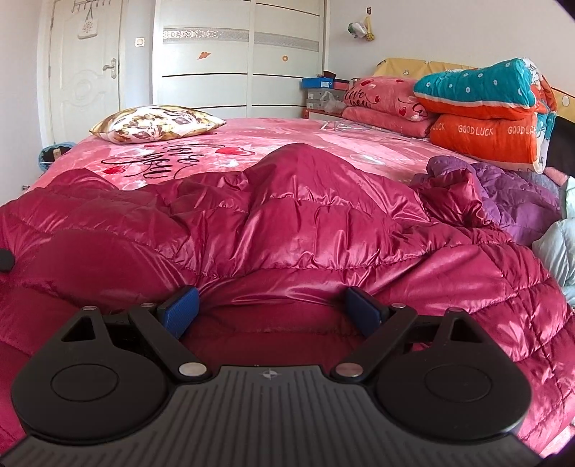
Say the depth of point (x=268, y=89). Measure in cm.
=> About 209.7 centimetres
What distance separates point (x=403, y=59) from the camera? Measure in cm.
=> About 146.9 centimetres
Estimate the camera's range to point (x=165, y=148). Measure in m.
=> About 0.551 metres
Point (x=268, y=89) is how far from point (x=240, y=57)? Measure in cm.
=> About 39.0 centimetres
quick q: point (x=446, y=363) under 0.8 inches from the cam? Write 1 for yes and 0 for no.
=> 0
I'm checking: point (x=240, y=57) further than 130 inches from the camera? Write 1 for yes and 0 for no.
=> 0
